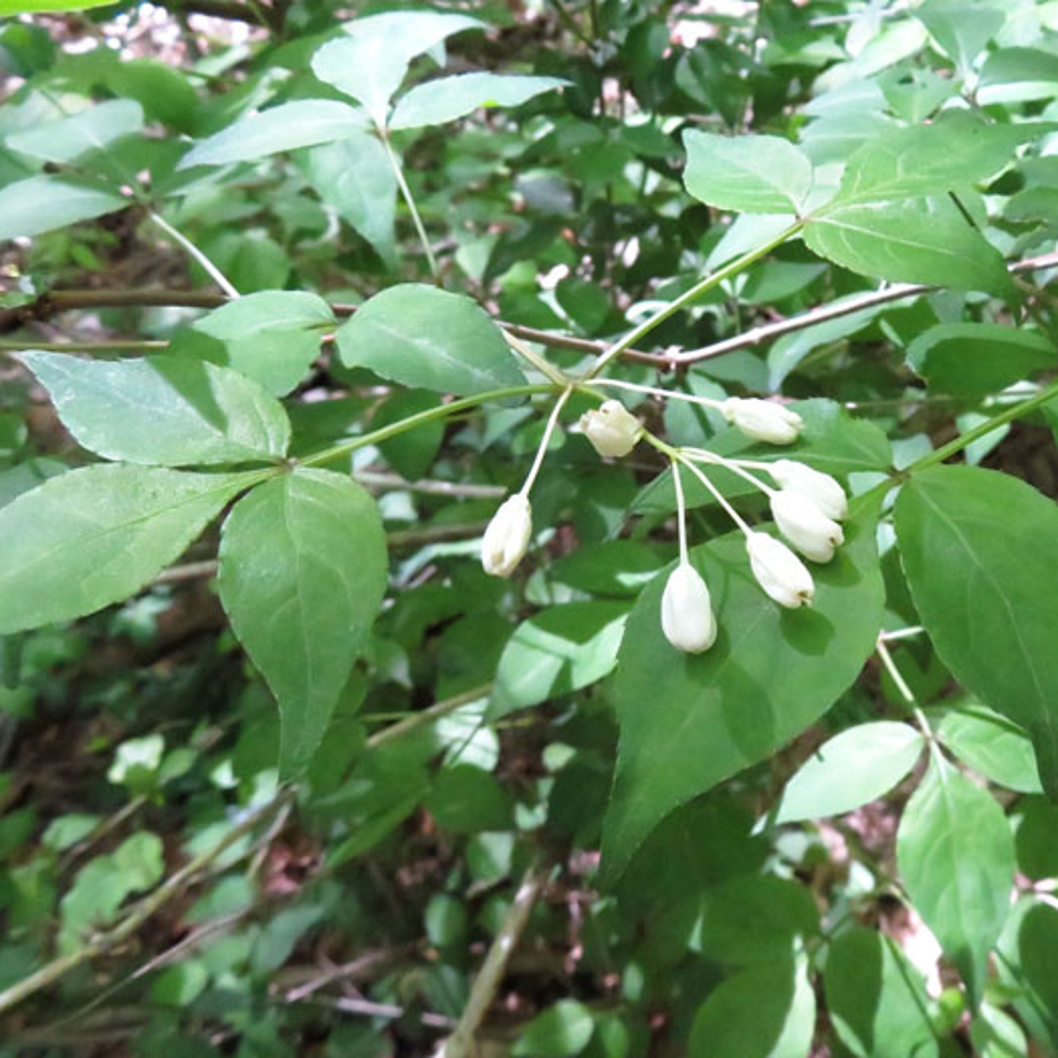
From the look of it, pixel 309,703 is 0.133 m from the camera.
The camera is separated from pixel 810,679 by 0.134 m.
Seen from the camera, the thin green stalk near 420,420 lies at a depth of 0.155 m.
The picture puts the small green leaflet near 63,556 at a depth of 0.135 m.
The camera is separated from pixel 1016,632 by 0.135 m.
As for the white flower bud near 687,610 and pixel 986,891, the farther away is pixel 986,891.
